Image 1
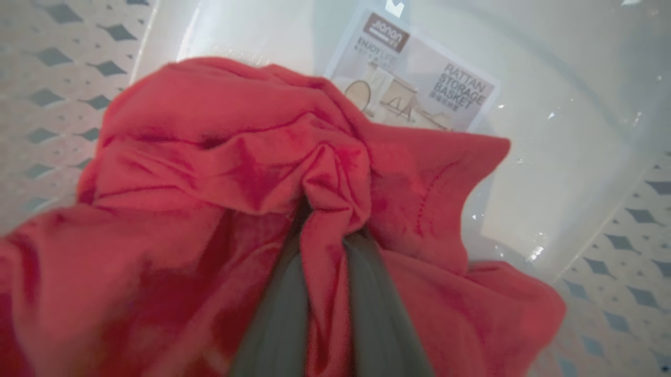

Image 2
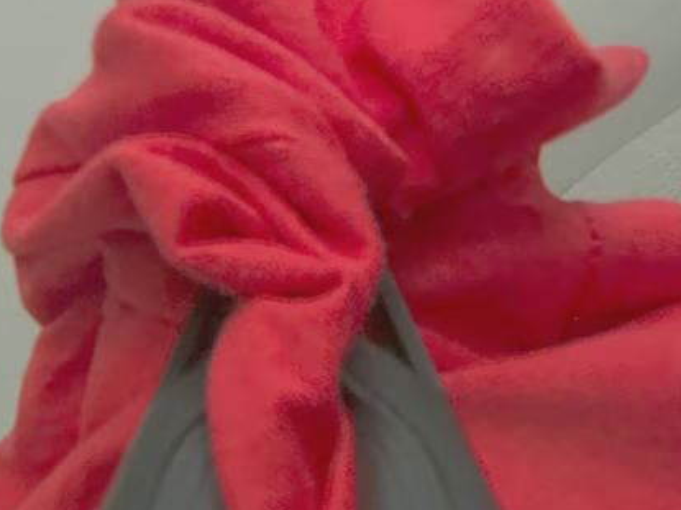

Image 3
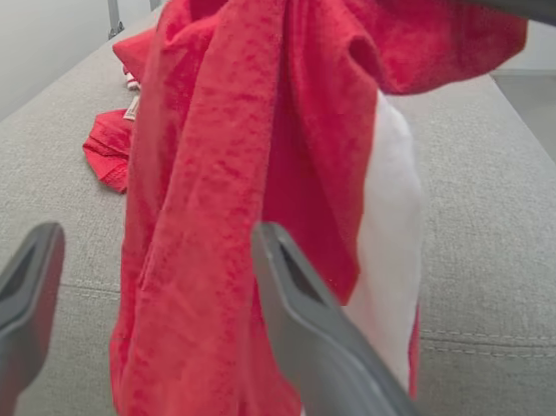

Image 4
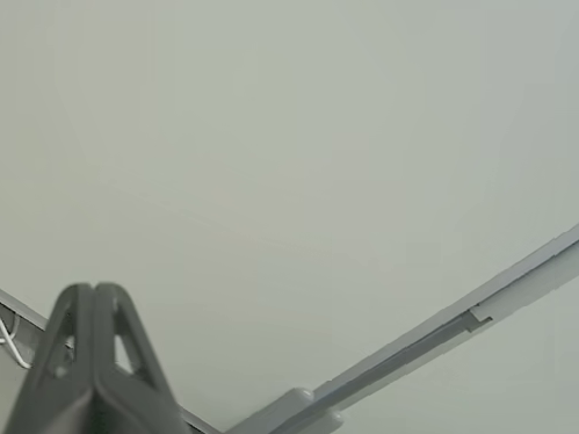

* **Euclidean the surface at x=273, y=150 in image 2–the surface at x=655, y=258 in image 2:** 5.6 centimetres
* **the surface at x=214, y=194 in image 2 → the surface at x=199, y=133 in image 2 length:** 1.0 centimetres
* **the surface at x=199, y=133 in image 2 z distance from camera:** 8.6 centimetres
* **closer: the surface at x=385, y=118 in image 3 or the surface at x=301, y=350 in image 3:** the surface at x=301, y=350 in image 3
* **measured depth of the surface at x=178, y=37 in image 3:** 16.1 centimetres
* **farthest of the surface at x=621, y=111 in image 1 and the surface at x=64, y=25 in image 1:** the surface at x=621, y=111 in image 1
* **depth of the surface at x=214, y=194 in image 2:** 8.0 centimetres
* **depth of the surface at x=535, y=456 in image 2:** 9.2 centimetres
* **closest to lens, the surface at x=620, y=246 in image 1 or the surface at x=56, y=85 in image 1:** the surface at x=56, y=85 in image 1
